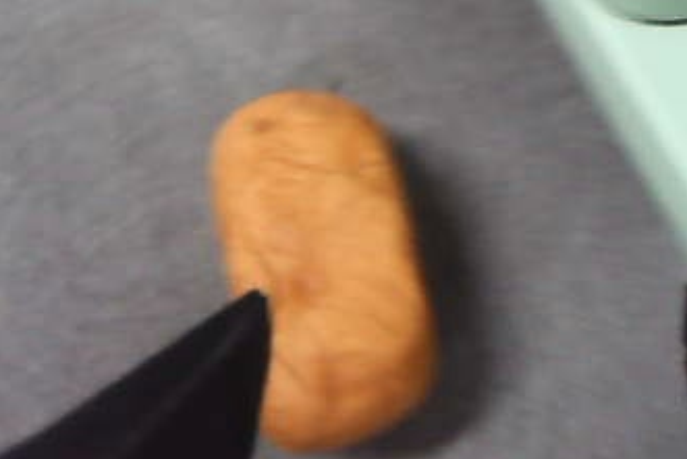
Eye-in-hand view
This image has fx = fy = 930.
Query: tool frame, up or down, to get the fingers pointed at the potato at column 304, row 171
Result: down
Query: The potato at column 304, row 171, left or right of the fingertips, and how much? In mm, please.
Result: left by 43
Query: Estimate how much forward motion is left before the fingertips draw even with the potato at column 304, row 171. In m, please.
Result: 0.104
